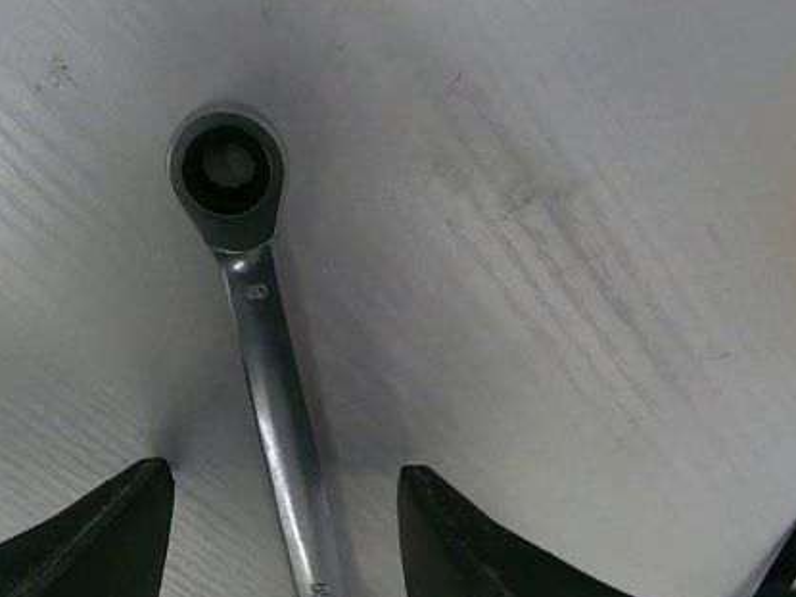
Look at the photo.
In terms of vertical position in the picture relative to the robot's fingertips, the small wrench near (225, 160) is further up.
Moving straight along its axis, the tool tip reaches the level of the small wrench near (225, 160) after 0.022 metres.
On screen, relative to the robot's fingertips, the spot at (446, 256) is higher.
